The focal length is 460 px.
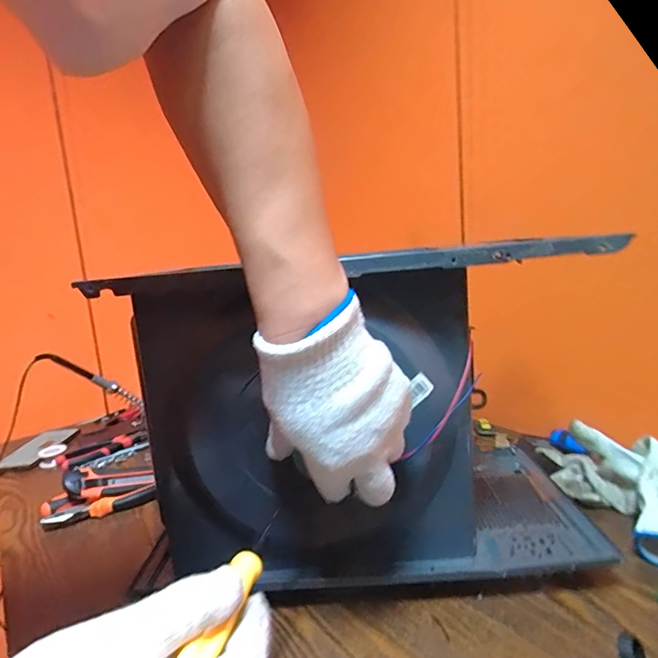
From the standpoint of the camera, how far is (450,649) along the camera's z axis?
36.2 cm

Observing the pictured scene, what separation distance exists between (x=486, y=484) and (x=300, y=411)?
34.1 centimetres

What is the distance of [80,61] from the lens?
9.55 inches

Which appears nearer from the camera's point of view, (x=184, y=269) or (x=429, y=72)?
(x=184, y=269)

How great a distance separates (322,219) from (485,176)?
2.481 feet

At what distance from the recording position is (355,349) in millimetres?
297

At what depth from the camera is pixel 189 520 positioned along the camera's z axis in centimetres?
43.5

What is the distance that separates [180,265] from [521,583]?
1.330 feet

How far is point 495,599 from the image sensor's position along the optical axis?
40.2 cm

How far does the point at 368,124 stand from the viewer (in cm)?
127.5

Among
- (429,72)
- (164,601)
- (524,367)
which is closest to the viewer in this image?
(164,601)

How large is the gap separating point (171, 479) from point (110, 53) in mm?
353

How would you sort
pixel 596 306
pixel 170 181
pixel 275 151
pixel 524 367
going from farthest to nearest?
pixel 524 367, pixel 596 306, pixel 170 181, pixel 275 151

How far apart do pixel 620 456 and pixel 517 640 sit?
0.235 metres

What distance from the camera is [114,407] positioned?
1000 mm

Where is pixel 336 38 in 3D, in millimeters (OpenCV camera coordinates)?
(22, -827, 1307)

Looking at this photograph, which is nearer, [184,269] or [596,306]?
[184,269]

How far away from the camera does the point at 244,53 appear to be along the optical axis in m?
0.271

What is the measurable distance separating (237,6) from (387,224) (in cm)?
70.9

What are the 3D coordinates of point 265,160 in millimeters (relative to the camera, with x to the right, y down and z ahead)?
(-37, -99, 270)

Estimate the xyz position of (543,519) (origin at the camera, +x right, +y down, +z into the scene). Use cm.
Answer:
(21.3, 18.9, 45.7)

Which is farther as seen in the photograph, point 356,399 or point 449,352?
point 449,352

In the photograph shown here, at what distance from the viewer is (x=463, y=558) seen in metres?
0.421
